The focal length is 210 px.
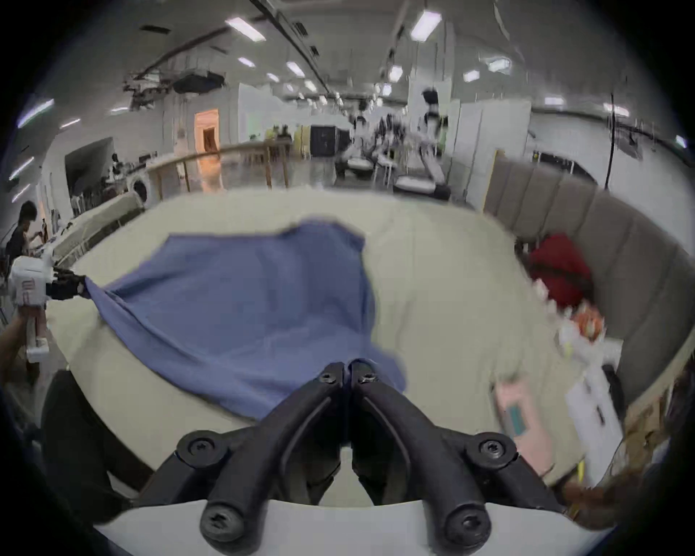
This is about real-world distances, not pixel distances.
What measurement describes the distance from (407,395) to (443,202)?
8.125ft

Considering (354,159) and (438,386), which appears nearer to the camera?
(438,386)

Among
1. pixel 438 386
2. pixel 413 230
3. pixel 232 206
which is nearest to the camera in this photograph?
pixel 438 386

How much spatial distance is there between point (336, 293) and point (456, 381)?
0.731ft

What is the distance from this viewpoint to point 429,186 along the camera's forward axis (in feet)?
6.925

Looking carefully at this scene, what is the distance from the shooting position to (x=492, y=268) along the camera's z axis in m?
0.461

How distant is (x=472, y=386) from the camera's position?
0.216 m

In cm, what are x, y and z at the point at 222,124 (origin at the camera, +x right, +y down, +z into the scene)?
(-418.1, -513.1, 472.5)

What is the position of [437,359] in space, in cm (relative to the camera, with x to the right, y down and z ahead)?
(12.5, 11.3, 25.4)

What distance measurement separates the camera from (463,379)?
227 millimetres

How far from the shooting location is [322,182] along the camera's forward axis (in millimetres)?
3361

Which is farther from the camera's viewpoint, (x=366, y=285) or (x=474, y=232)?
(x=474, y=232)

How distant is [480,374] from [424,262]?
285mm

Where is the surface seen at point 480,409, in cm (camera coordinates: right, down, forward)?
(16.7, 16.5, 18.8)

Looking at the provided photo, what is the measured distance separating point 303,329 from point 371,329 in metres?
0.099

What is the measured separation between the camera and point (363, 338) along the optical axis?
27.7 centimetres

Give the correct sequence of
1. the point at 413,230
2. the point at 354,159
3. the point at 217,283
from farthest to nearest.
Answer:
1. the point at 354,159
2. the point at 413,230
3. the point at 217,283

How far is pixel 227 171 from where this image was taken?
17.018 ft

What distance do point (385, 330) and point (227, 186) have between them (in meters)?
4.546

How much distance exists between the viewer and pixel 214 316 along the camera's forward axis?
290 mm

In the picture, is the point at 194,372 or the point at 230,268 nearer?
the point at 194,372

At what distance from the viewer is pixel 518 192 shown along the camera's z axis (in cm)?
61.7

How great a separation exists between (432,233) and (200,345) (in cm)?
65.3
